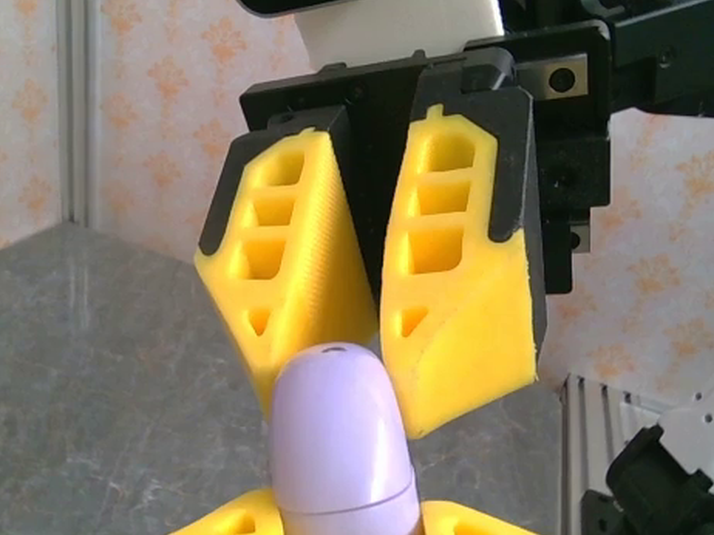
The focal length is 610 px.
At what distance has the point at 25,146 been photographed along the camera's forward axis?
77.7 cm

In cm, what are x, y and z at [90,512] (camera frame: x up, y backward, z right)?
(-18.6, -44.7, -20.3)

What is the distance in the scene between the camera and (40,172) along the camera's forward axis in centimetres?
81.7

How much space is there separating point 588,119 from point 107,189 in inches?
33.00

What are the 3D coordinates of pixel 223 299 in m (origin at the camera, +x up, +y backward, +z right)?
(-0.006, -0.117, -0.026)

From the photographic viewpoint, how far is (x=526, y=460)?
0.608 metres

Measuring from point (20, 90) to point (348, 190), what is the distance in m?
0.747

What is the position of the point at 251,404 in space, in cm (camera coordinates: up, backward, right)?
(-13.6, -59.3, -10.5)

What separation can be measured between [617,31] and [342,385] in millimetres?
172

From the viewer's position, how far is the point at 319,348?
3.53 inches

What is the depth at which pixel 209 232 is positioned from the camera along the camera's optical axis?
130mm

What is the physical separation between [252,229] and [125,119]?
0.779 metres

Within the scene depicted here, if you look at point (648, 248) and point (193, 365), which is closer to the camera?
point (193, 365)

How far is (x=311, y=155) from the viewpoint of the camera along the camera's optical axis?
135 millimetres

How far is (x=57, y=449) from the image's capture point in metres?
0.493

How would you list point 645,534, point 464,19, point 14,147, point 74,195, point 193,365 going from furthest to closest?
point 74,195 > point 14,147 > point 193,365 > point 645,534 > point 464,19

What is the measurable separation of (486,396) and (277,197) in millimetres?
59

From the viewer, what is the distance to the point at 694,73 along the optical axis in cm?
21.4

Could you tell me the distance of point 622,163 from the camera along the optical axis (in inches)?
26.33

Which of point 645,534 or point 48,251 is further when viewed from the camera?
point 48,251

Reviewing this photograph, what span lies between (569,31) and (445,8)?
0.096 feet

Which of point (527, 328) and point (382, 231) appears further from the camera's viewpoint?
point (382, 231)

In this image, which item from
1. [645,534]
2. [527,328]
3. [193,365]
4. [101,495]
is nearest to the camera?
[527,328]
